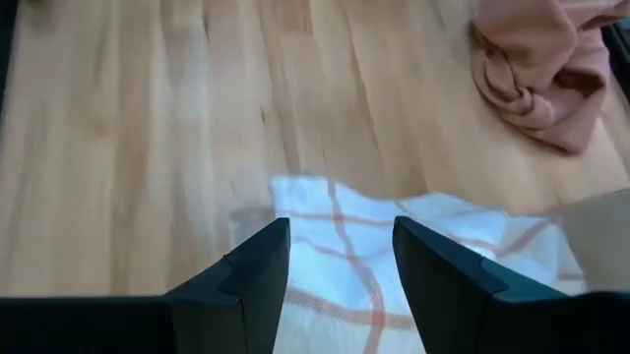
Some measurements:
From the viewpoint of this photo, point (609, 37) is 0.454 metres away.
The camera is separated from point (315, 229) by 0.299 metres.
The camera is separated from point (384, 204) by 0.325 metres.
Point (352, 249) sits 0.296 metres from the camera.
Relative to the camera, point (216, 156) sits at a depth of 0.318 metres.
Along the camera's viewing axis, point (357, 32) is 0.398 metres out.
